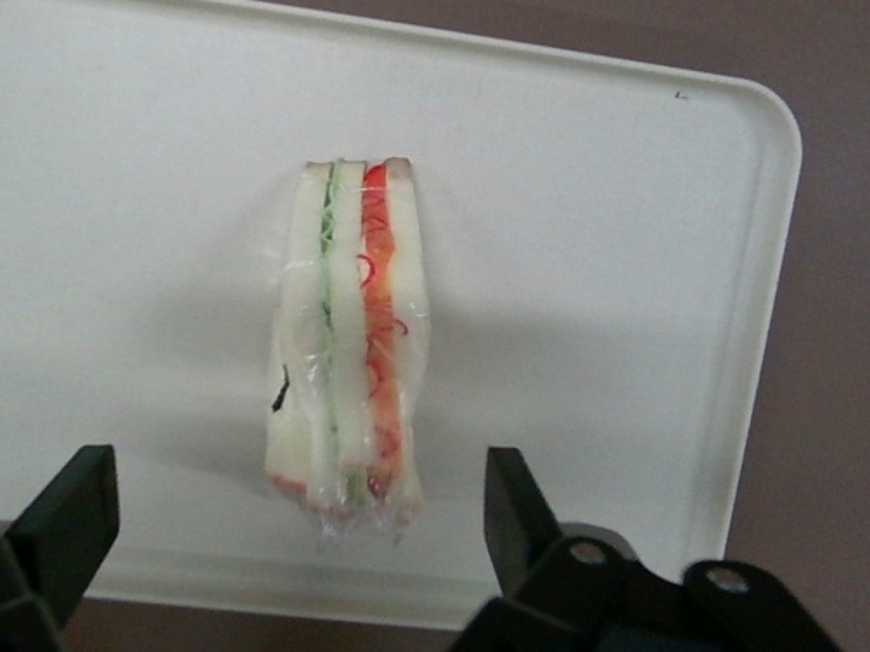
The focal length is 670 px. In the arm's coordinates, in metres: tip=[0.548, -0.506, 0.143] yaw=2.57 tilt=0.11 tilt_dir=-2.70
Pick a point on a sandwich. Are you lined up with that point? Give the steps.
Sandwich: pixel (348, 341)
Where the gripper would land: (307, 395)
Error right in the picture ≈ 0.014 m
Error up in the picture ≈ 0.015 m
Picture right, in the arm's axes = (cos(yaw), sin(yaw)) = (cos(2.57), sin(2.57)) = (-0.841, 0.541)
Picture up, in the arm's axes = (-sin(yaw), cos(yaw)) = (-0.541, -0.841)
Move = error right × picture right + error up × picture up = 0.014 × (-0.841, 0.541) + 0.015 × (-0.541, -0.841) = (-0.020, -0.005) m
Target = tip + move = (0.548, -0.506) + (-0.020, -0.005) = (0.528, -0.511) m
Distance to move = √((-0.020)² + (-0.005)²) = 0.021 m
Lined up (within 0.02 m)? 0.021 ≥ 0.02, so no
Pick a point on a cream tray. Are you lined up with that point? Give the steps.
Cream tray: pixel (57, 253)
Where the gripper would land: (307, 395)
Error right in the picture ≈ -0.108 m
Error up in the picture ≈ 0.041 m
Picture right, in the arm's axes = (cos(yaw), sin(yaw)) = (cos(2.57), sin(2.57)) = (-0.841, 0.541)
Picture up, in the arm's axes = (-sin(yaw), cos(yaw)) = (-0.541, -0.841)
Move = error right × picture right + error up × picture up = -0.108 × (-0.841, 0.541) + 0.041 × (-0.541, -0.841) = (0.069, -0.093) m
Target = tip + move = (0.548, -0.506) + (0.069, -0.093) = (0.617, -0.599) m
Distance to move = √(0.069² + (-0.093)²) = 0.116 m
Lined up (within 0.02 m)? 0.116 ≥ 0.02, so no
